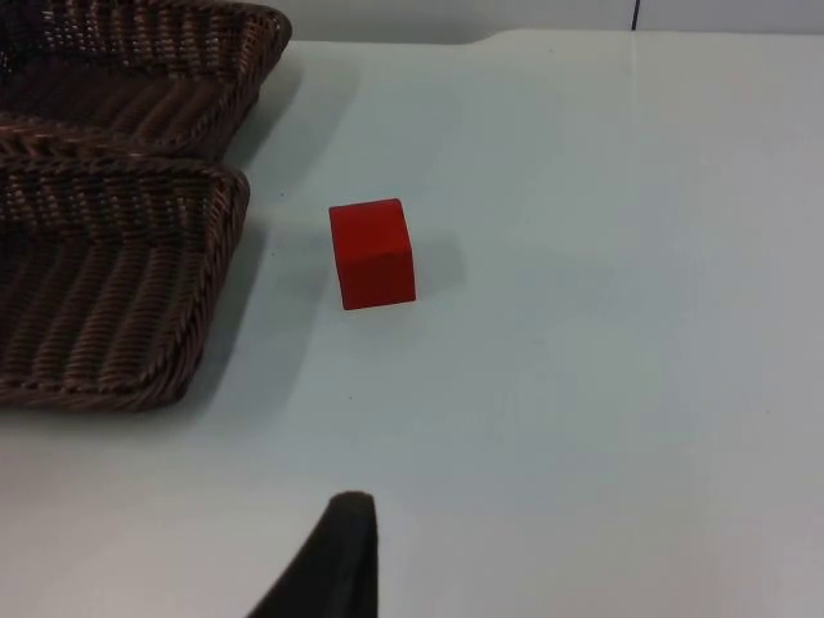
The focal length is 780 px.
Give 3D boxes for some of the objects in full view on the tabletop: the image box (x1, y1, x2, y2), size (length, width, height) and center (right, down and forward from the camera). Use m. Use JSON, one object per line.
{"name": "red cube", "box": [330, 200, 416, 310], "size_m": [0.047, 0.046, 0.052], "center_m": [-0.025, -0.032, 0.510]}

